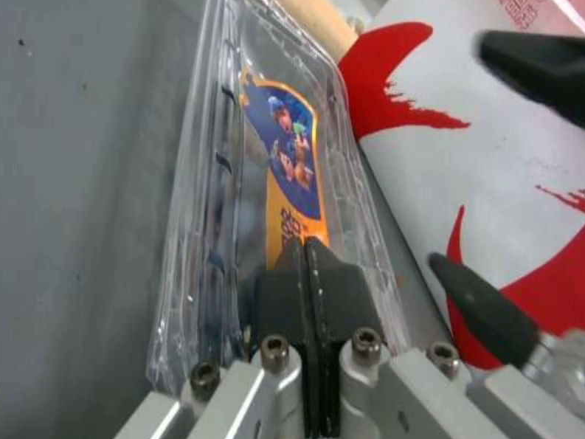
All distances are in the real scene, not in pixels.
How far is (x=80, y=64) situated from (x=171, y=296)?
0.083 m

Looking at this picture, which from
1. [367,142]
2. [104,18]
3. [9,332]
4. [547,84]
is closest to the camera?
[9,332]

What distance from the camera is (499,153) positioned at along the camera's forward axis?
264 millimetres

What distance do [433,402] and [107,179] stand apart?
0.116 m

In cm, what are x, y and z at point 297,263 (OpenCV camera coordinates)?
(0.1, 1.2, 13.1)

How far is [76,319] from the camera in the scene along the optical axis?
0.319 feet

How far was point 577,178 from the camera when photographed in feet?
0.778

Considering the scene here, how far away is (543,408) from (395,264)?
0.207 metres

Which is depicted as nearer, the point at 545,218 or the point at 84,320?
the point at 84,320

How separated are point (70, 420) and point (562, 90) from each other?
151 millimetres

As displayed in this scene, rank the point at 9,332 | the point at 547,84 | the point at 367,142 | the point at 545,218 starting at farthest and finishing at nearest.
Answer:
1. the point at 367,142
2. the point at 545,218
3. the point at 547,84
4. the point at 9,332

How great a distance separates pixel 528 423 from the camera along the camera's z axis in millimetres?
74

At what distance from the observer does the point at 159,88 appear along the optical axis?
0.174 m

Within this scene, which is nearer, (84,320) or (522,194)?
(84,320)

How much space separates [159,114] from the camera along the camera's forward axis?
165 millimetres

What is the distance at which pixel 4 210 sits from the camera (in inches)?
3.79

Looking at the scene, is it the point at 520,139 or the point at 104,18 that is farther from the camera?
the point at 520,139

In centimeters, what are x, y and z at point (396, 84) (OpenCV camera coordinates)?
(8.9, -8.8, 31.9)

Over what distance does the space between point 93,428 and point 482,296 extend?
0.594 feet

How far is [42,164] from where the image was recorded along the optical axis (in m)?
0.111

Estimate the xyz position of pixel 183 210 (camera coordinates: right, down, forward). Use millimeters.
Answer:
(-48, -3, 155)

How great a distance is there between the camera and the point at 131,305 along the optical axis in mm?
111

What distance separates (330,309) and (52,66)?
124 mm
